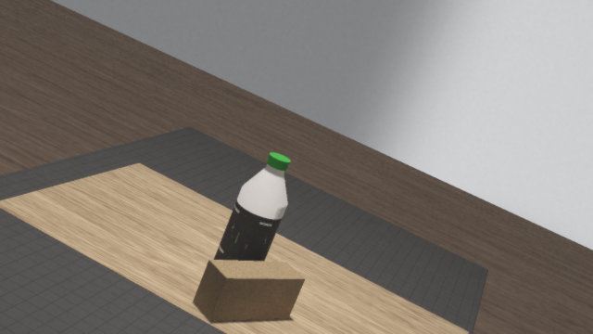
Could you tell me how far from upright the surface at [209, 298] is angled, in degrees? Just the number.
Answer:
0
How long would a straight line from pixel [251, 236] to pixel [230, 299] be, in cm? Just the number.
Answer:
10.9
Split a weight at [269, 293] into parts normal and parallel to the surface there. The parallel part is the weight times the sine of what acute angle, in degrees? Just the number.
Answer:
90
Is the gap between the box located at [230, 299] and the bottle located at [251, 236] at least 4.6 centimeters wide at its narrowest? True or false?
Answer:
false
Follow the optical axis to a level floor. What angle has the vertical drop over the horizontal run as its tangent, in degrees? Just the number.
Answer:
15
